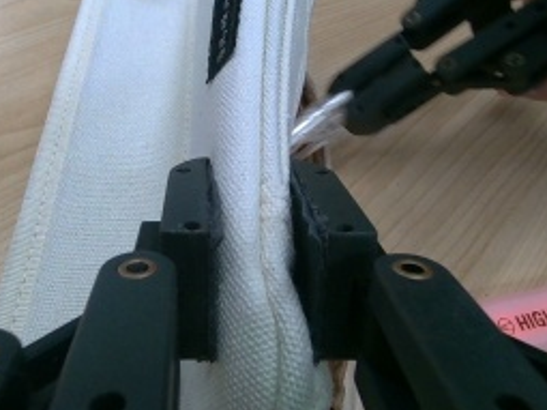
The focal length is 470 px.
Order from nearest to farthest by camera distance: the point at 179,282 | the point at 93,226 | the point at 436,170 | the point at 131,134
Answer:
the point at 179,282 < the point at 93,226 < the point at 131,134 < the point at 436,170

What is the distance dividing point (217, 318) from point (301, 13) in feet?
0.31

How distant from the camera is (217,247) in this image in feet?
0.32

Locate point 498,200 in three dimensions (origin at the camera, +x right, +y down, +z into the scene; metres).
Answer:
(0.113, -0.002, 0.250)

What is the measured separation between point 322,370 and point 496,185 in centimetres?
20.0

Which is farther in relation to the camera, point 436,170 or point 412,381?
point 436,170

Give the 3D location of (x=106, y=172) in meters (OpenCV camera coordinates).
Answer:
(-0.066, -0.013, 0.178)

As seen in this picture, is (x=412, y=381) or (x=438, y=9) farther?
(x=438, y=9)

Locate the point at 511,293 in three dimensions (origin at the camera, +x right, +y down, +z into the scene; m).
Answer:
(0.106, 0.040, 0.222)

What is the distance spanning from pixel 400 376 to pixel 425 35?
0.568 feet

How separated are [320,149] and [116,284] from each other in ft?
0.53

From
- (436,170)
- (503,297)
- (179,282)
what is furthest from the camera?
(436,170)

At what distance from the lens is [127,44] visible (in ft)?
0.69

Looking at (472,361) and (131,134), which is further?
(131,134)

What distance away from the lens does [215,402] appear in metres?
0.09

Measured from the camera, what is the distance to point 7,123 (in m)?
0.18

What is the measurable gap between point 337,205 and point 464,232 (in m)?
0.16

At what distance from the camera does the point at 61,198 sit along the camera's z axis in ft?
0.56

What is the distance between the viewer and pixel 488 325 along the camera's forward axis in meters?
0.07

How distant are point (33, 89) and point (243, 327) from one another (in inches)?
6.53

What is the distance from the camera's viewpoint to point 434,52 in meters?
0.29

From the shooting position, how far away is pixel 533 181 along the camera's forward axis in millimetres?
265

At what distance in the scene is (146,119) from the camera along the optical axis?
7.54 inches
